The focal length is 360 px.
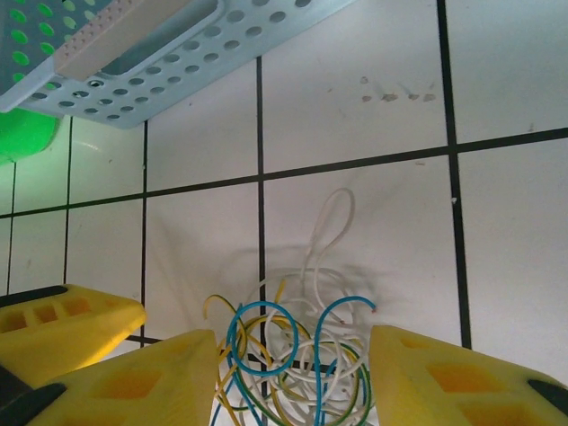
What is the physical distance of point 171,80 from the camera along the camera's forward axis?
0.211 meters

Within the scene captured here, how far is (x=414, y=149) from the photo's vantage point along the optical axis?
0.527 feet

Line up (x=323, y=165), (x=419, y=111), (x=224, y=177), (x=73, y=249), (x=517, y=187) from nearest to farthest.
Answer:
(x=517, y=187) < (x=419, y=111) < (x=323, y=165) < (x=224, y=177) < (x=73, y=249)

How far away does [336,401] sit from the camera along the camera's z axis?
0.167m

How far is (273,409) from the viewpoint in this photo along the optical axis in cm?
18.6

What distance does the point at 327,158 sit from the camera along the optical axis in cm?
18.2

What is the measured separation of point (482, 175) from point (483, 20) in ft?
0.219

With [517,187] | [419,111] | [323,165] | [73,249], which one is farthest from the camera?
[73,249]

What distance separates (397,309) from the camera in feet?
0.520

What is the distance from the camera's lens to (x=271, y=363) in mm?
186

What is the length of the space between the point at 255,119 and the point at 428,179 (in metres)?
0.103

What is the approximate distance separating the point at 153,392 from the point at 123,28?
0.145 m

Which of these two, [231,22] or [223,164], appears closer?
[231,22]

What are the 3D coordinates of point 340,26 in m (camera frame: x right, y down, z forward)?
(0.029, -0.097, 0.185)

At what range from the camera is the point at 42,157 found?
330mm

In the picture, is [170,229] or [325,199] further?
[170,229]

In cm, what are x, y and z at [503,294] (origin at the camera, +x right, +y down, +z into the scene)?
(8.7, 3.2, 13.9)

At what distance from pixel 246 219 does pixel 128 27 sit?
109 mm

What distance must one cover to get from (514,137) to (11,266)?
422 millimetres

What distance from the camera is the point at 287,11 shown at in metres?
0.175

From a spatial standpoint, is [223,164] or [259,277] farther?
[223,164]

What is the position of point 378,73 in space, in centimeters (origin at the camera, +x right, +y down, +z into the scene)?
(4.6, -6.8, 17.2)

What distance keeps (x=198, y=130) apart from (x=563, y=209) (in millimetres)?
195
